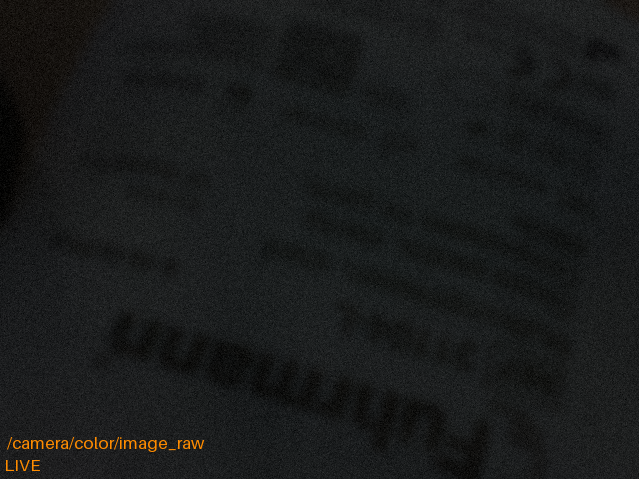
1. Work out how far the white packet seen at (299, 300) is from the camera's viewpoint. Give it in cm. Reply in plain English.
The white packet seen at (299, 300) sits about 10.6 centimetres away.
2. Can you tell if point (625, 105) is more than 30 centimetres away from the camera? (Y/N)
N
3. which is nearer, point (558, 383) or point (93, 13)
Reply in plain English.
That would be point (558, 383).
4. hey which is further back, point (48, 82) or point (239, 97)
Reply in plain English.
Point (48, 82) lies farther out.
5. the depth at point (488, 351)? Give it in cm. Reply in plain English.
Its depth is about 10.6 centimetres.
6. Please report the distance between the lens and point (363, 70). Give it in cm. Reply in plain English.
12.0 centimetres.
